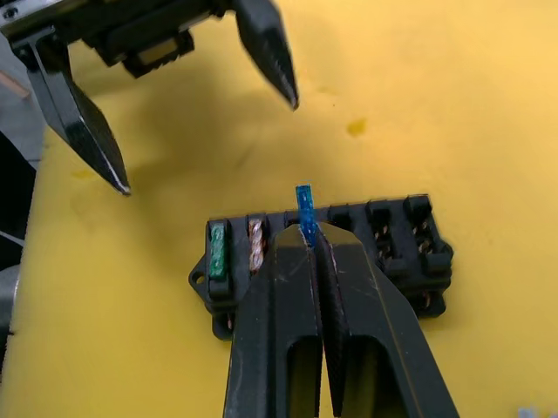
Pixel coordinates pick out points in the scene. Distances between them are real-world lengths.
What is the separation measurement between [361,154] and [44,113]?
5.75 inches

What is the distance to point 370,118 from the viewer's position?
192 millimetres

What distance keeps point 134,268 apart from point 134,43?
10.7 cm

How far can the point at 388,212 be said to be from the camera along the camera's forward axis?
132 millimetres

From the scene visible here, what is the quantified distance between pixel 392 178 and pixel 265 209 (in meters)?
0.066

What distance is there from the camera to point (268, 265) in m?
0.074

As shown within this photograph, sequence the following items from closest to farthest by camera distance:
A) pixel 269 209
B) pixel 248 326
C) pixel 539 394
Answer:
pixel 248 326 < pixel 539 394 < pixel 269 209

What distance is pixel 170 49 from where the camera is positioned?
172 mm

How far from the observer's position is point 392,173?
0.173 meters

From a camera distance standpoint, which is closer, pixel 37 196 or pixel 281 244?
pixel 281 244

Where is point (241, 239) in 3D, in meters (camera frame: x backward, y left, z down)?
(-0.132, 0.015, 0.013)

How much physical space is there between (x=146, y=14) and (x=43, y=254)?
12.7cm

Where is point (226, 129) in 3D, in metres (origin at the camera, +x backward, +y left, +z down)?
(-0.198, 0.031, -0.045)

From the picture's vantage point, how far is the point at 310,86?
20.8 cm

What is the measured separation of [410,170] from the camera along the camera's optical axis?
173 millimetres

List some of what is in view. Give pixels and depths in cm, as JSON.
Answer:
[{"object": "blue fuse", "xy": [302, 205], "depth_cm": 11.0}]

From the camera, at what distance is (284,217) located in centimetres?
13.4

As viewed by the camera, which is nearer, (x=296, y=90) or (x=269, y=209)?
(x=296, y=90)
